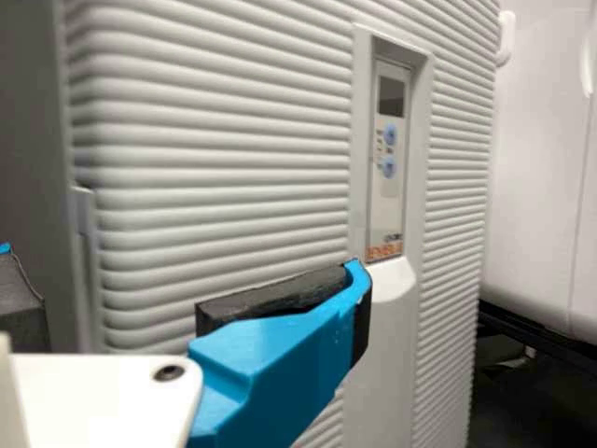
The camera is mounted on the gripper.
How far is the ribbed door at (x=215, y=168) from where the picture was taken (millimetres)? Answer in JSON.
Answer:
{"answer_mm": 162}
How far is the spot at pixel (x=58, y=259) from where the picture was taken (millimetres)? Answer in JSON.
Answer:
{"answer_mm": 175}
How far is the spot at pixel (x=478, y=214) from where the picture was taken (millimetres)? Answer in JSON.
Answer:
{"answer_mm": 335}
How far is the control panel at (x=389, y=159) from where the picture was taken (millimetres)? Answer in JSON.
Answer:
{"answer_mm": 241}
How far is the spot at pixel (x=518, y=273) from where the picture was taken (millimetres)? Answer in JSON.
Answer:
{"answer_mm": 368}
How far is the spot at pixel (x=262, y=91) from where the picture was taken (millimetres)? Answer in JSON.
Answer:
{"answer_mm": 173}
